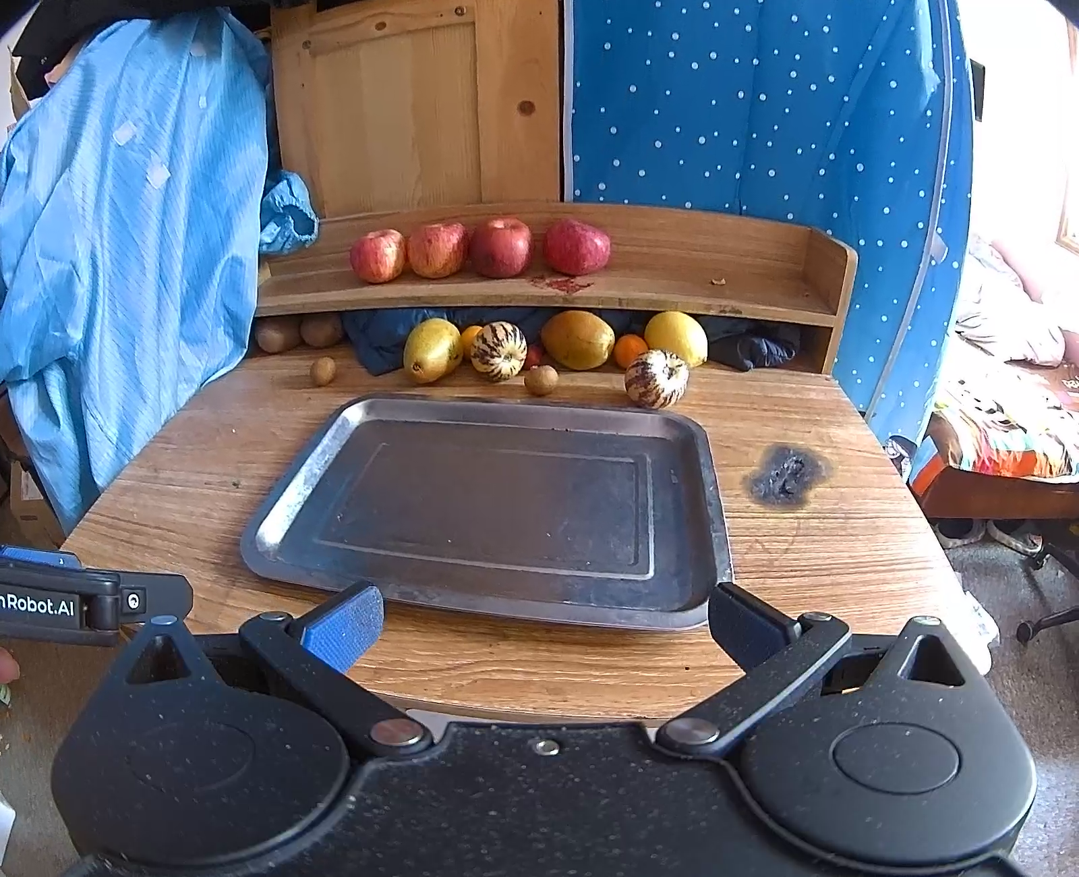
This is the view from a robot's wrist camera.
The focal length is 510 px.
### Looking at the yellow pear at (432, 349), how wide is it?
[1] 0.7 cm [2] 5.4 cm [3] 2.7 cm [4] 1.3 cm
2

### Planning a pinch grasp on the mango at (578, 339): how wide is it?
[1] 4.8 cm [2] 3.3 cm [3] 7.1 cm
3

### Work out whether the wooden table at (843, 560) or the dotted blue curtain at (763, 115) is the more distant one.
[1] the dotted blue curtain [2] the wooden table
1

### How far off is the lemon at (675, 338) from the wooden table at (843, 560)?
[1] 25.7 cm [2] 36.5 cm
1

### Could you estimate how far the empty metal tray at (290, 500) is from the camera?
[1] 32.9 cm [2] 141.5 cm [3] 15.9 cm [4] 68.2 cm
1

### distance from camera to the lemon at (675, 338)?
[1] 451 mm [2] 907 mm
1

